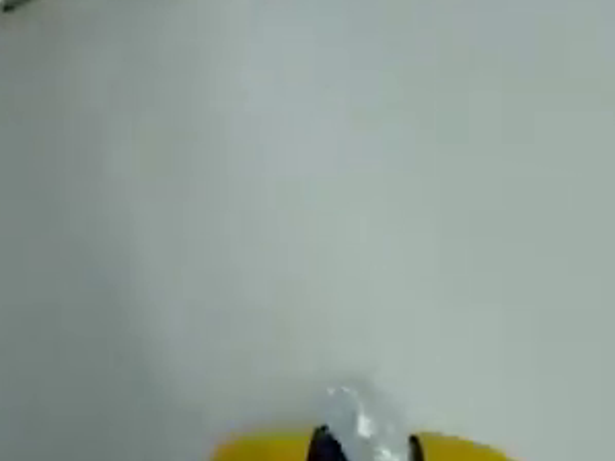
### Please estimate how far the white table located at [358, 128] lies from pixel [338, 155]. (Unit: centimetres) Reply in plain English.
The white table located at [358, 128] and pixel [338, 155] are 2.1 cm apart.

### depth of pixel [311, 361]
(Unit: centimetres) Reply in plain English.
The photo places pixel [311, 361] at a depth of 15.6 cm.

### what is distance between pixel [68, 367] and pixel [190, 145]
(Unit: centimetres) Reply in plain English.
The vector from pixel [68, 367] to pixel [190, 145] has a length of 11.4 cm.

